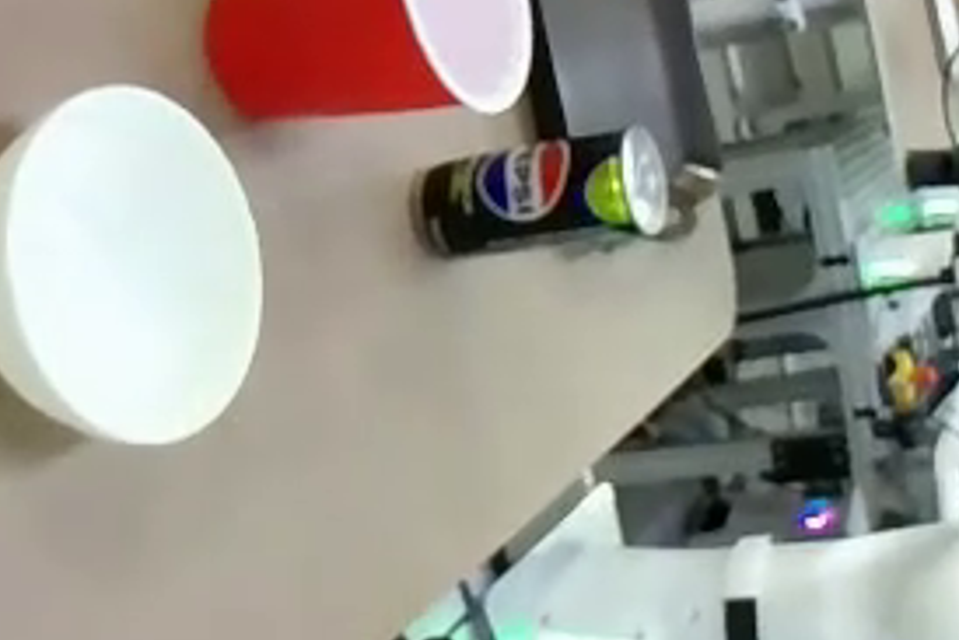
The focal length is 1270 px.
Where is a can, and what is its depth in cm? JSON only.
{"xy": [593, 187], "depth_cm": 57.6}
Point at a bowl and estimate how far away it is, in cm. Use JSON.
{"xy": [110, 222], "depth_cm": 38.3}
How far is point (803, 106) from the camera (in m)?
2.65
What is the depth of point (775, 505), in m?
3.13
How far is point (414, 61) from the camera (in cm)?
44.9
